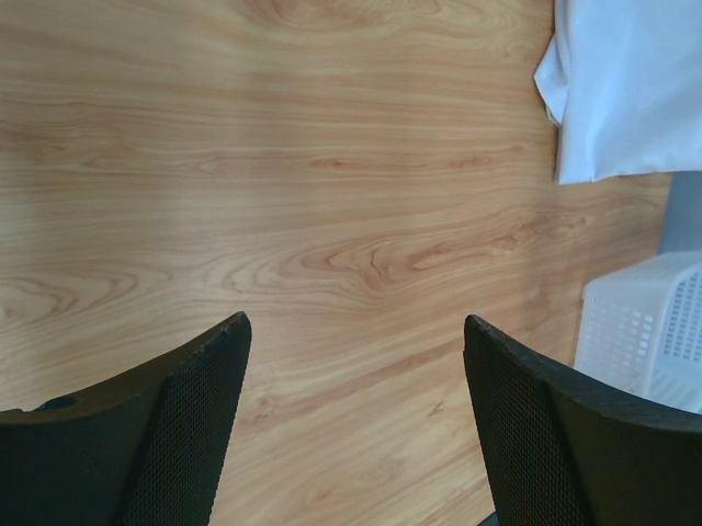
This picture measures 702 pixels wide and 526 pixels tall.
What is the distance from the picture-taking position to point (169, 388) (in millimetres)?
86

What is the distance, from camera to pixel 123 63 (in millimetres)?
208

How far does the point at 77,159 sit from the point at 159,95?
0.05 meters

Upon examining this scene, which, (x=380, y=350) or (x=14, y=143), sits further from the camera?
(x=380, y=350)

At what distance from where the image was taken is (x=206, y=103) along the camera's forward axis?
9.24 inches

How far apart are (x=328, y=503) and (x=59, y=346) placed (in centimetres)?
25.1

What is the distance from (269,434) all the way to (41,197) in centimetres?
20.8

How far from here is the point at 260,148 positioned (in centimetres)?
25.9

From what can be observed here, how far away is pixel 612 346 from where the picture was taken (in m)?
0.52

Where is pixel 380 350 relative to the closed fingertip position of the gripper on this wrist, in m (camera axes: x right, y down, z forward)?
(0.019, 0.050, 0.209)

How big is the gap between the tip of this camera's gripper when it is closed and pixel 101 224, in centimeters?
15.3

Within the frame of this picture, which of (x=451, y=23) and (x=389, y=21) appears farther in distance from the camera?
(x=451, y=23)

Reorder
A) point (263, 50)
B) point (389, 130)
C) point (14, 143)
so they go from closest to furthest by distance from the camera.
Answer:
point (14, 143) < point (263, 50) < point (389, 130)

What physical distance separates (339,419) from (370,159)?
20.7cm

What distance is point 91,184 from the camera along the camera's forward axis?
211 millimetres

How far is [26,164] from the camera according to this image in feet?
0.64

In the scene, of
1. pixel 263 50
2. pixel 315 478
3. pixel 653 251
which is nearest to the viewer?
pixel 263 50

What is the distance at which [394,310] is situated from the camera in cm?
35.7

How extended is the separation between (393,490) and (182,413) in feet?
1.24

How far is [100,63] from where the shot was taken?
202 mm

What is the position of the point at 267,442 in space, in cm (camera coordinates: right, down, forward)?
(-6.6, 12.8, 31.0)

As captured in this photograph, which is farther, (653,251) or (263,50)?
(653,251)

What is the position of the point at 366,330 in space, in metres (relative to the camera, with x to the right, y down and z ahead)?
(0.007, 0.052, 0.344)

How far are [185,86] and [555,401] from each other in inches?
9.06

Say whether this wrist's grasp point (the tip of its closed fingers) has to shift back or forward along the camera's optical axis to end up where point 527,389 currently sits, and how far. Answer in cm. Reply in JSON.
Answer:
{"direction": "back", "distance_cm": 5.7}

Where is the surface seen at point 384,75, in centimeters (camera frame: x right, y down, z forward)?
(1.8, -13.5, 30.0)

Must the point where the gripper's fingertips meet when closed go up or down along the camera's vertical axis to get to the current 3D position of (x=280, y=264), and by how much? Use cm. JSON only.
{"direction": "up", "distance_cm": 2.1}
